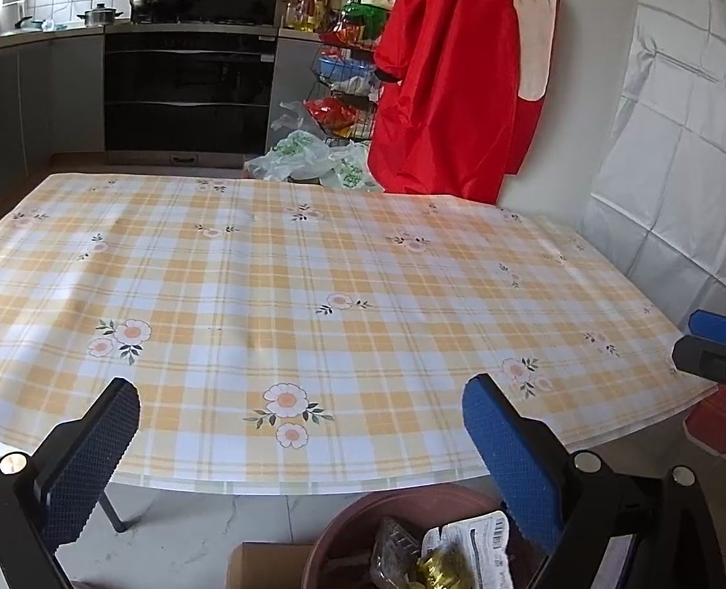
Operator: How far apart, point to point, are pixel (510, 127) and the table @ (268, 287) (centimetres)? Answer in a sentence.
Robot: The vector from pixel (510, 127) to the table @ (268, 287) has a length of 59.6 centimetres.
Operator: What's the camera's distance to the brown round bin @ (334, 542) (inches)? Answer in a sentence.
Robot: From the viewpoint of this photo, the brown round bin @ (334, 542) is 14.0 inches away.
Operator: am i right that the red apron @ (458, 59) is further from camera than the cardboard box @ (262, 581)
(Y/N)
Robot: Y.
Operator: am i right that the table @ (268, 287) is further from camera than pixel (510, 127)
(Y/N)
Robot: N.
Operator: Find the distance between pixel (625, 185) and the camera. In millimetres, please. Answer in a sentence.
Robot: The camera sees pixel (625, 185) at a depth of 858 millimetres.
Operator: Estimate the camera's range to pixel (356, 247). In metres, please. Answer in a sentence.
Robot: From where the picture was taken, pixel (356, 247) is about 0.595 metres away.
